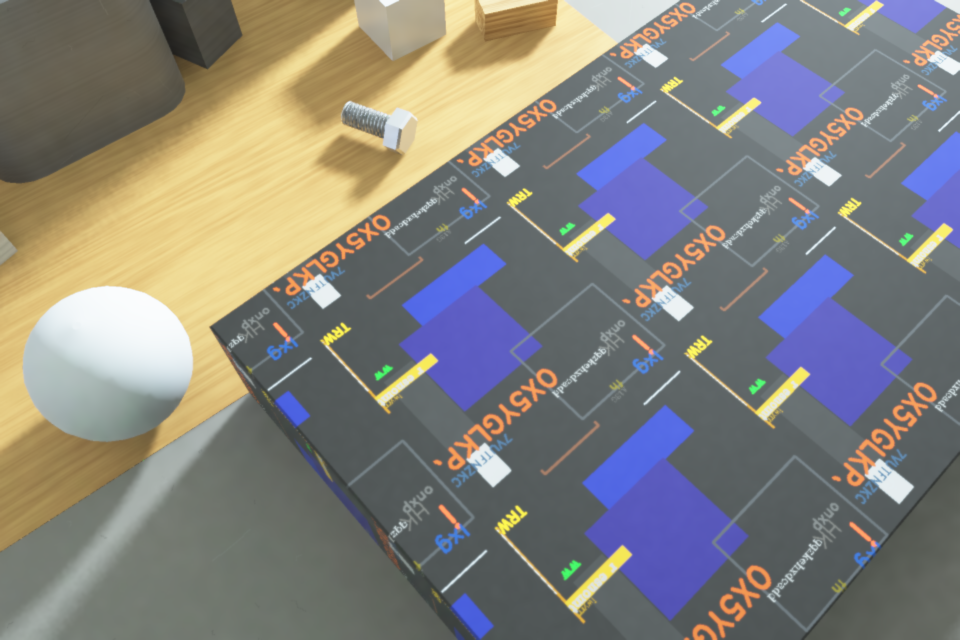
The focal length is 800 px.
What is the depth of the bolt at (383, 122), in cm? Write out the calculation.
Real size ≈ 3.6 cm
Edges: (348, 103), (414, 139)
Size in pixels = √((414 - 348)² + (139 - 103)²) = 75 px
Depth = focal length · real size / size in pixels = 800 · 3.6 / 75 = 38.4 cm
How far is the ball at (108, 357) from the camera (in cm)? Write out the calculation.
Real size ≈ 5.5 cm
Edges: (108, 287), (108, 441)
Size in pixels = 441 - 287 = 154 px
Depth = focal length · real size / size in pixels = 800 · 5.5 / 154 = 28.6 cm
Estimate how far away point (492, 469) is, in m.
0.25
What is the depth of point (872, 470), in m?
0.25
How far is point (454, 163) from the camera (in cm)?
31.1
